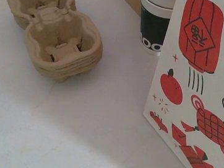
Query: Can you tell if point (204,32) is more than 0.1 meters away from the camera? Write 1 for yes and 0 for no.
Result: 1
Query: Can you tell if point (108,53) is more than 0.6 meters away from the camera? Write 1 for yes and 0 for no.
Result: 0
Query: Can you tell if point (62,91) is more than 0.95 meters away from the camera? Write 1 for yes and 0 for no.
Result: 0
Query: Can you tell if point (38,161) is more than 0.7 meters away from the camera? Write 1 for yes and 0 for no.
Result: 0
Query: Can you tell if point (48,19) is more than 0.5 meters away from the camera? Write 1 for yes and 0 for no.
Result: 0
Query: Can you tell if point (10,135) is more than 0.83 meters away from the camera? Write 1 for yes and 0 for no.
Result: 0
